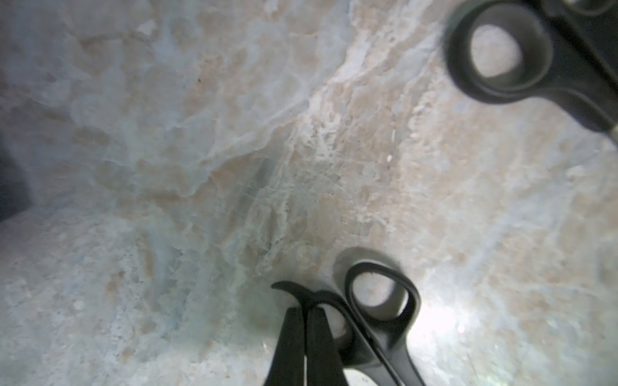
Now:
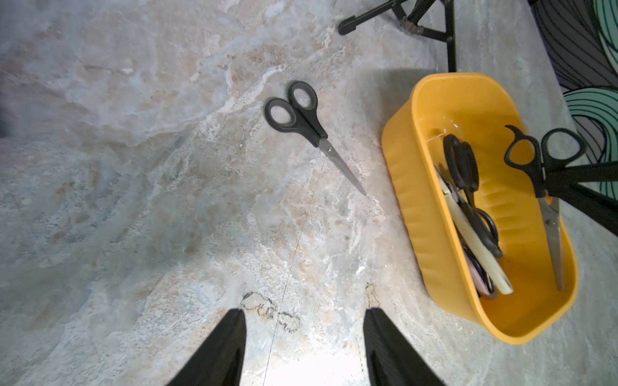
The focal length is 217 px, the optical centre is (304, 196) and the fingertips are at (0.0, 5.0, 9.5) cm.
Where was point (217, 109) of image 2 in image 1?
[331, 75]
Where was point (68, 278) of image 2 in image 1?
out of view
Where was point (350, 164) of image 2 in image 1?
out of view
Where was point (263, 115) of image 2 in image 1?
[442, 65]
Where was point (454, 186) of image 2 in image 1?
out of view
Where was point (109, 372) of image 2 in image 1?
out of view
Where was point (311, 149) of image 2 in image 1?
[574, 139]
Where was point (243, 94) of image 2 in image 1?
[389, 14]
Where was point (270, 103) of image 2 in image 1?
[471, 22]
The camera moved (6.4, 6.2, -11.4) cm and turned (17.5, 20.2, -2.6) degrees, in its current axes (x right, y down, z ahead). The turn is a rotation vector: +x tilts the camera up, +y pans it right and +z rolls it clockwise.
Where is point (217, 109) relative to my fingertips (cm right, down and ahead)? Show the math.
Match in image 1: (331, 75)
Lens distortion: small
Corrected for the turn = (331, 75) rotated by (-17.5, -20.2, 2.6) degrees = (258, 150)
Shift in x = 258 − 217 = 41 px
Pixels from centre = 258 − 304 = -46 px
Depth = (focal length × move right − pixels from centre × move ahead) ÷ shift = (217 × 6.4 − (-46) × (-11.4)) ÷ 41 = (1388.8 − 524.4) ÷ 41 = 864.4 ÷ 41 = 21.1 cm
Right of the camera ≈ -8.5 cm
Down from the camera ≈ -8.0 cm
Offset = (right, down, depth) − fingertips = (-8.5, -8.0, 21.1) − (0.0, 5.0, 9.5) = (-8.5, -13.0, 11.6) cm
Between the fingers? no
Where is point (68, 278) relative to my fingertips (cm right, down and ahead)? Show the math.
Match in image 1: out of view, so can't triangulate
Estimated depth ≈ 15.4 cm
Right of the camera ≈ -16.9 cm
Down from the camera ≈ 5.5 cm
Offset = (right, down, depth) − fingertips = (-16.9, 5.5, 15.4) − (0.0, 5.0, 9.5) = (-16.9, 0.5, 5.9) cm
Between the fingers? no
